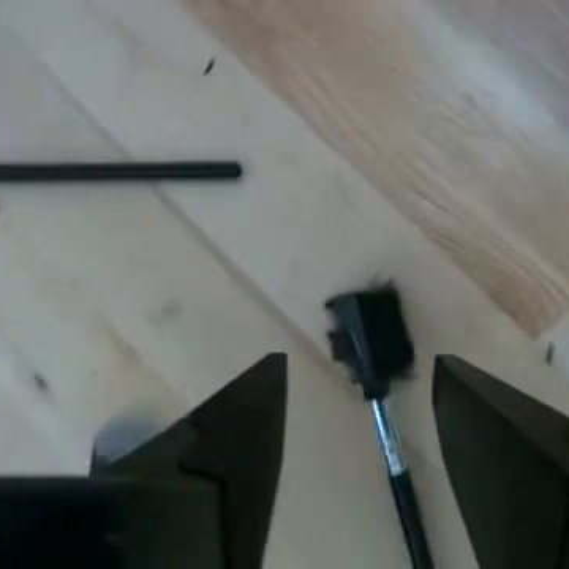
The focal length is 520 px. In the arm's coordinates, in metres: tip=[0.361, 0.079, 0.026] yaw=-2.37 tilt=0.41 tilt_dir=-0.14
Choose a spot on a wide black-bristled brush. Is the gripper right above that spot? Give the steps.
Wide black-bristled brush: at (373, 361)
Where the gripper would land: (382, 353)
Error right in the picture ~ -0.002 m
Error up in the picture ~ -0.002 m
Picture right, in the arm's axes = (cos(yaw), sin(yaw)) = (cos(-2.37), sin(-2.37)) = (-0.717, -0.697)
Picture up, in the arm's axes = (-sin(yaw), cos(yaw)) = (0.697, -0.717)
Move = error right * picture right + error up * picture up = -0.002 * (-0.717, -0.697) + (-0.002) * (0.697, -0.717) = (0.000, 0.003) m
Target = tip + move = (0.361, 0.079) + (0.000, 0.003) = (0.361, 0.082) m
Length of the move = sqrt(0.000**2 + 0.003**2) = 0.003 m
Lined up (within 0.02 m)? 0.003 < 0.02, so yes
